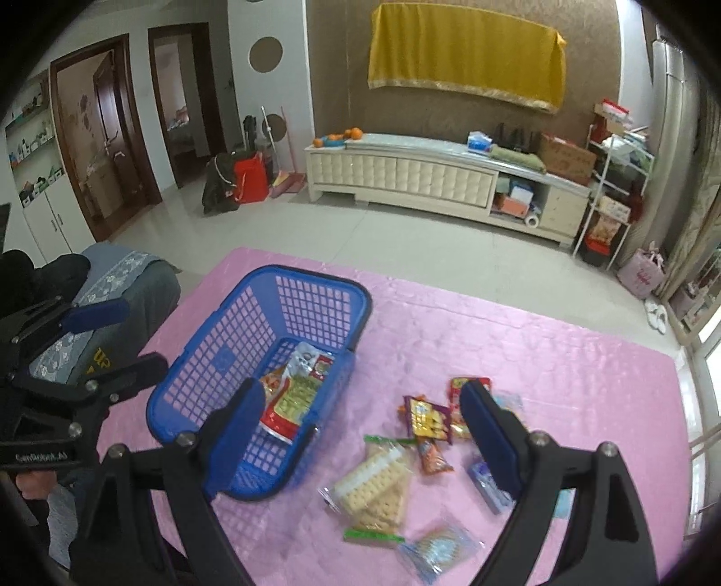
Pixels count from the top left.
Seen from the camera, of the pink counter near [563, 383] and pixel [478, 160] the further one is pixel [478, 160].
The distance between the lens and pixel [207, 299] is 17.1 inches.
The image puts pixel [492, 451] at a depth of 3.1 inches.
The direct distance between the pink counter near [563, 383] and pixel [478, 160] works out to 46.3 inches.
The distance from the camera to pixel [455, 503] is 9.4 inches.
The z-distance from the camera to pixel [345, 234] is 51.6 inches.
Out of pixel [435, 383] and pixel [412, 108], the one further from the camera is pixel [412, 108].
